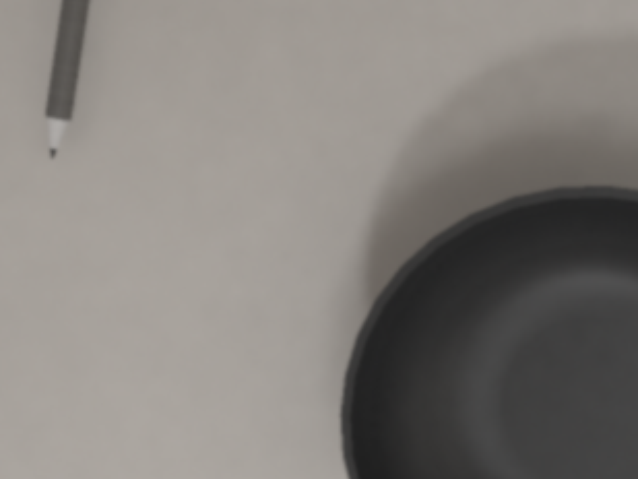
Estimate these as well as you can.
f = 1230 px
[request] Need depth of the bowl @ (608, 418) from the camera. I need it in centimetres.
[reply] Around 37.4 cm
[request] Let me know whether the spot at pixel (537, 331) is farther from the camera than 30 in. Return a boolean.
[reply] False
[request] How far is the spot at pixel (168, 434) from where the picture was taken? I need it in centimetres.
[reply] Around 41.6 cm
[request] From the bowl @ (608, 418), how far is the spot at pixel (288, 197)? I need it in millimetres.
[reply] Around 120 mm
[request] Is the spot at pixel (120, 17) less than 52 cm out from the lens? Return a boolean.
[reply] True
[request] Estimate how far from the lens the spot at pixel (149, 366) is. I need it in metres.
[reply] Around 0.414 m
